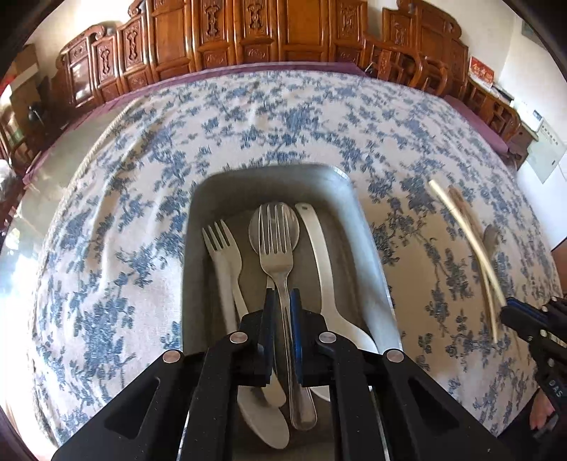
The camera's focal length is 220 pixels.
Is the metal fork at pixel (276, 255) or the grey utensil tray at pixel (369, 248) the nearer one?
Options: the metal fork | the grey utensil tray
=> the grey utensil tray
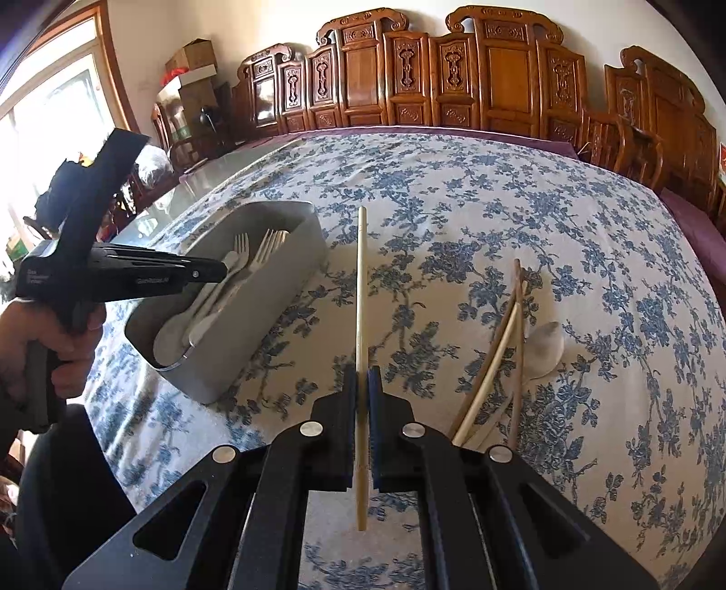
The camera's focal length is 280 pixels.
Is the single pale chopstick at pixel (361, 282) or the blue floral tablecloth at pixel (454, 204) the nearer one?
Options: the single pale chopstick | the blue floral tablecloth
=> the single pale chopstick
